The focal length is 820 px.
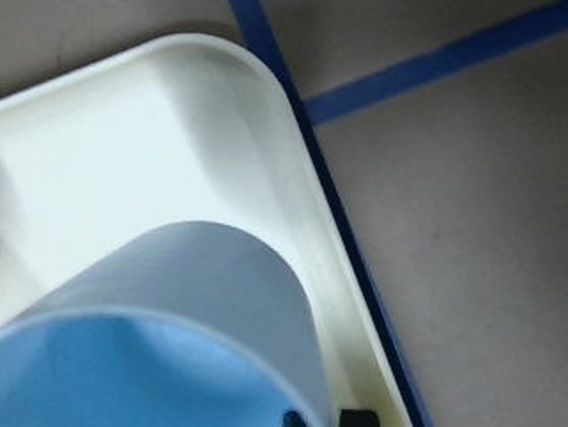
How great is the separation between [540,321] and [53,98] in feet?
0.628

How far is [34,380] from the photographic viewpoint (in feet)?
0.619

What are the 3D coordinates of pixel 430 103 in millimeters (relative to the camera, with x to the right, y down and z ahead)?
(50, -37, 275)

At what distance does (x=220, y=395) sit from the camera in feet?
0.734

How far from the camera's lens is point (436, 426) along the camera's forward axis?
0.321m

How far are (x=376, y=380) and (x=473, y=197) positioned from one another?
7.8cm

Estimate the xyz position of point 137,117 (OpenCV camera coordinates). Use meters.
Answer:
(-0.051, -0.033, 0.285)

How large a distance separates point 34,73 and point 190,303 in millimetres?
166

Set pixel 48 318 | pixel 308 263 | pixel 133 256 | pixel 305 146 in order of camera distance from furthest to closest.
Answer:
pixel 308 263
pixel 305 146
pixel 133 256
pixel 48 318

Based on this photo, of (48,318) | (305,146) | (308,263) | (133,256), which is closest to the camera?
(48,318)

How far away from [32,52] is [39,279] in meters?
0.087

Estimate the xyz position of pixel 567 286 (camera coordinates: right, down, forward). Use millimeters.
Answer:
(100, 26, 294)

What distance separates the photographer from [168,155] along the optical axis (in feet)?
0.947

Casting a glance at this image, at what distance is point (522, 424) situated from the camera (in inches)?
12.45

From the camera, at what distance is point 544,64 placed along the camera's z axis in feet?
0.872

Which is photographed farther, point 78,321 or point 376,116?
point 376,116

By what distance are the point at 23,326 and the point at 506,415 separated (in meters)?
0.220

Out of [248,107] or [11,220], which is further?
[11,220]

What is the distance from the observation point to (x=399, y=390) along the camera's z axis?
0.303 m

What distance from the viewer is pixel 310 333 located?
0.187 m

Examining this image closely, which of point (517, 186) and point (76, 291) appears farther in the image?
point (517, 186)

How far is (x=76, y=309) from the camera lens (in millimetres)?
146

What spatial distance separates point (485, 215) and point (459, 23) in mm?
68
